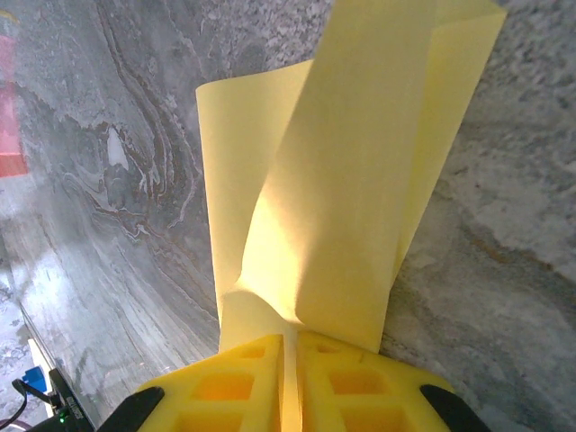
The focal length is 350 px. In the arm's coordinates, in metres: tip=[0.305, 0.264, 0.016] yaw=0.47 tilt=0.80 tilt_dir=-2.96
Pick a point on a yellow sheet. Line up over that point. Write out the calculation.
Yellow sheet: at (325, 150)
Where the gripper would land: (293, 349)
Offset right in the image ≈ 0.012 m
Offset up in the image ≈ 0.053 m
Image right, in the arm's axes = (cos(yaw), sin(yaw)) = (cos(0.47), sin(0.47)) = (0.892, 0.453)
Image up, in the arm's axes = (-sin(yaw), cos(yaw)) = (-0.453, 0.892)
Move = offset right · image right + offset up · image up = 0.012 · (0.892, 0.453) + 0.053 · (-0.453, 0.892) = (-0.013, 0.053) m
Target = tip + move = (0.305, 0.264) + (-0.013, 0.053) = (0.292, 0.317) m
Distance to move = √((-0.013)² + 0.053²) = 0.055 m
Lined up before the move (within 0.02 m)? 0.055 ≥ 0.02, so no
